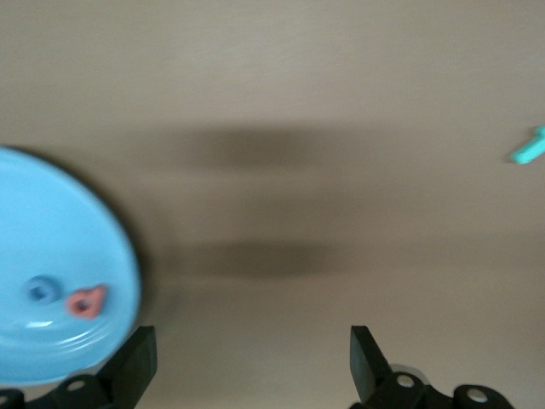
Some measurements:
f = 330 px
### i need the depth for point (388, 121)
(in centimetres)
24.5 centimeters

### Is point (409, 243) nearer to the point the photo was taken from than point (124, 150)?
No

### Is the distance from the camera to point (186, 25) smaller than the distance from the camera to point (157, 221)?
Yes

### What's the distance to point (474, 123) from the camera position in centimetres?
24.9 centimeters

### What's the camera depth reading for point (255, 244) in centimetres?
27.0 centimeters

